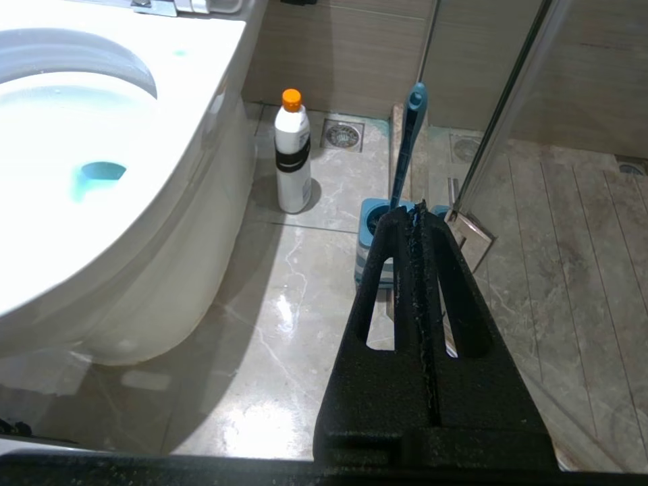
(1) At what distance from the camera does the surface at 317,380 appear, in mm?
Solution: about 682 millimeters
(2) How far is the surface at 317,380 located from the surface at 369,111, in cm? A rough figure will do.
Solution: about 62 centimeters
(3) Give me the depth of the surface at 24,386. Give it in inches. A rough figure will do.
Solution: about 26 inches
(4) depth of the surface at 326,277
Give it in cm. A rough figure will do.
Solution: about 79 centimeters
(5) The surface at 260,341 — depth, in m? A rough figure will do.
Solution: about 0.72 meters
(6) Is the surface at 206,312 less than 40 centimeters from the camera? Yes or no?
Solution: no
